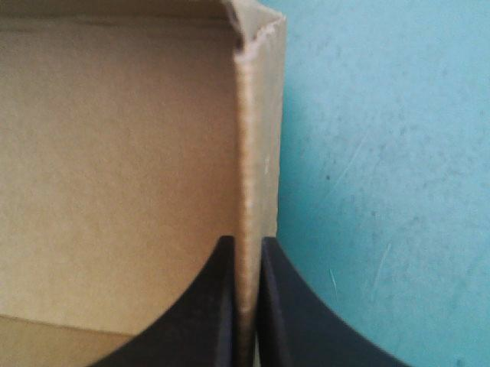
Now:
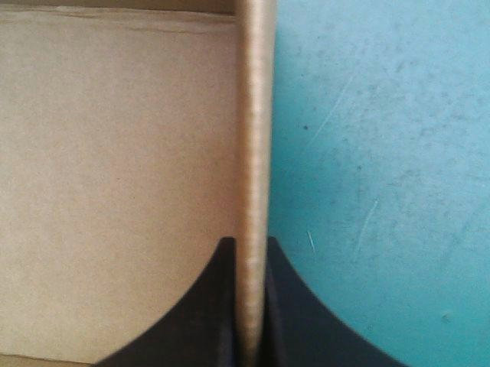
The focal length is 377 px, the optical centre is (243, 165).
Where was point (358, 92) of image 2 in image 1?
[370, 150]
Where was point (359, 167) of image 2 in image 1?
[373, 213]
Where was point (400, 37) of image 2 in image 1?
[402, 108]
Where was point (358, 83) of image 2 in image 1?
[370, 143]
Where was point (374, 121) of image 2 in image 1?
[384, 174]
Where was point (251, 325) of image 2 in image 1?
moved
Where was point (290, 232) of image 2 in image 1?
[313, 271]
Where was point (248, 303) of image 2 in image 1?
moved
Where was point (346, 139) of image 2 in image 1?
[361, 188]
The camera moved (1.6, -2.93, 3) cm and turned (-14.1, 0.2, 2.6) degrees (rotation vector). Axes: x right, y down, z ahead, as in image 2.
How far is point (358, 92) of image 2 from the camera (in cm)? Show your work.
Match in image 1: (370, 150)
Lens distortion: small
Without the rotation = (370, 150) rotated by (14.1, -0.2, -2.6) degrees = (371, 48)
Disparity in y = 48 - 92 = -44 px
Pixels from centre = 48 - 165 = -117 px
Depth = (focal length * move down - pixels from centre * move ahead) / disparity = (377 * (-2.93) - (-117) * 3) / (-44) = (-1104.61 - (-351)) / (-44) = -753.61 / (-44) = 17.1 cm
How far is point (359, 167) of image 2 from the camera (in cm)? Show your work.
Match in image 1: (373, 213)
Lens distortion: small
Without the rotation = (373, 213) rotated by (14.1, -0.2, -2.6) degrees = (372, 114)
Disparity in y = 114 - 167 = -53 px
Pixels from centre = 114 - 165 = -51 px
Depth = (focal length * move down - pixels from centre * move ahead) / disparity = (377 * (-2.93) - (-51) * 3) / (-53) = (-1104.61 - (-153)) / (-53) = -951.61 / (-53) = 18.0 cm
